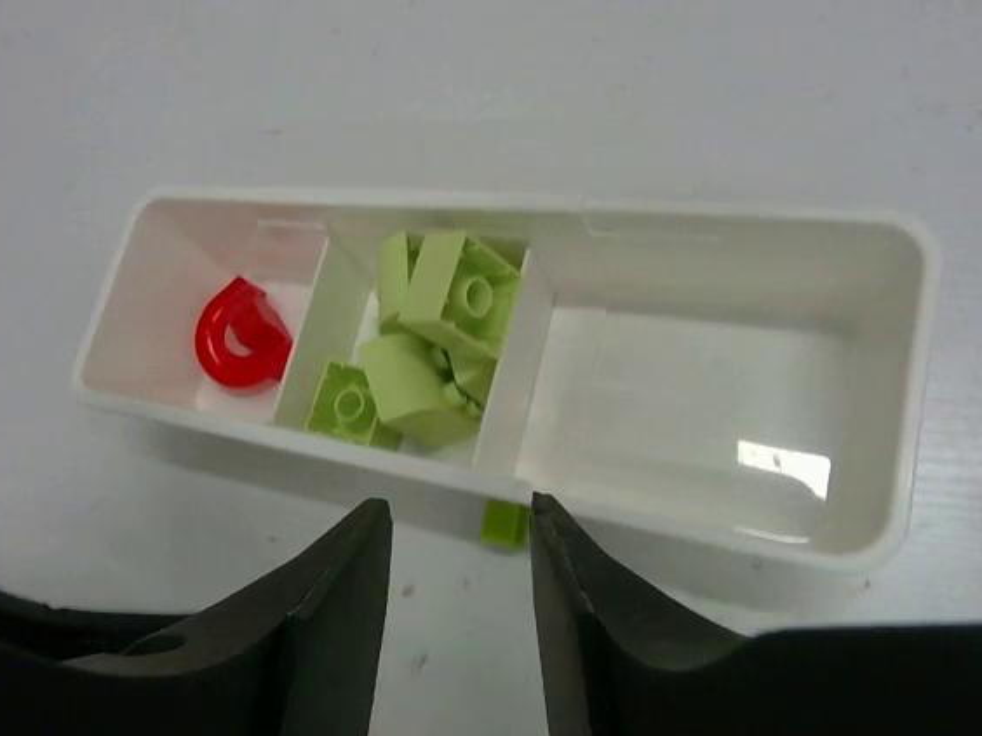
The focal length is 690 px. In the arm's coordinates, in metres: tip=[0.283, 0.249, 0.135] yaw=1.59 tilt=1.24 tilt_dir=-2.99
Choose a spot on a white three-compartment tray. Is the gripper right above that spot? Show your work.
White three-compartment tray: pixel (711, 373)
Spot straight below the gripper: (581, 570)
Error right in the image: about 0.052 m
Error up in the image: about 0.067 m
Image right, in the arm's axes = (cos(yaw), sin(yaw)) = (cos(1.59), sin(1.59)) = (-0.019, 1.000)
Image up, in the arm's axes = (-sin(yaw), cos(yaw)) = (-1.000, -0.019)
Move = error right * image right + error up * image up = 0.052 * (-0.019, 1.000) + 0.067 * (-1.000, -0.019) = (-0.068, 0.051) m
Goal = tip + move = (0.283, 0.249) + (-0.068, 0.051) = (0.215, 0.300) m
Length of the move = sqrt((-0.068)^2 + 0.051^2) = 0.085 m
Lined up (within 0.02 m)? 0.085 >= 0.02, so no
